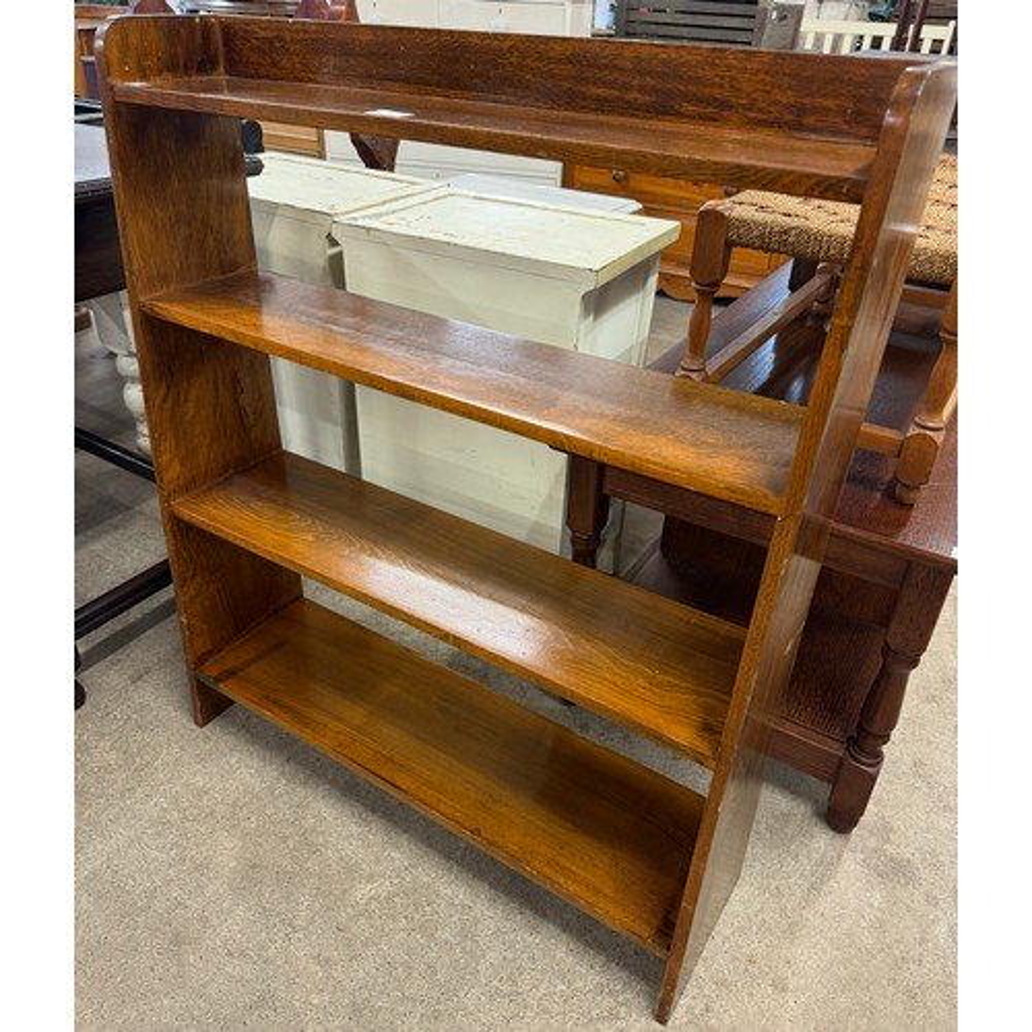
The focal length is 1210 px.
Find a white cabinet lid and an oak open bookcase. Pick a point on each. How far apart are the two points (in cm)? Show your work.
White cabinet lid: pixel (512, 232), depth ~ 188.3 cm
Oak open bookcase: pixel (510, 387), depth ~ 133.8 cm
Difference in the image plane ~ 29.9 cm
Depth difference = 188.3 - 133.8 = 54.5 cm
Total distance = sqrt(difference in the image plane**2 + depth difference**2) = sqrt(29.9**2 + 54.5**2) = 62.2 cm
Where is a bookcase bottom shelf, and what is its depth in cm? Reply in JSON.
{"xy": [475, 764], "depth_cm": 162.8}
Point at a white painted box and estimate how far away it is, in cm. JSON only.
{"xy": [512, 298], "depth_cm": 181.2}
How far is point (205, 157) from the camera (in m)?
1.51
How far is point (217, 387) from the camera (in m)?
1.63
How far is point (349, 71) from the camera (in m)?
1.33
